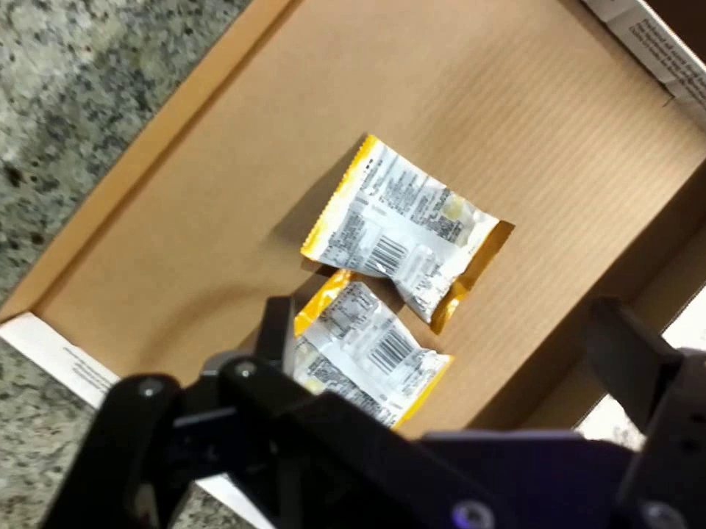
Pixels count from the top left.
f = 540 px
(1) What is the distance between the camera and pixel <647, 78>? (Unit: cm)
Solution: 37.1
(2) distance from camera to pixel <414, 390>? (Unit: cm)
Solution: 38.6
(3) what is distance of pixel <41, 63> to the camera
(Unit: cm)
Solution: 33.3
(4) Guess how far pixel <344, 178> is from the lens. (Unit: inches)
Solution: 14.1
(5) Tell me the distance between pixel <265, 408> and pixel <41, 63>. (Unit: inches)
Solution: 13.0
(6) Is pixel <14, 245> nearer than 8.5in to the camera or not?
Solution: No.
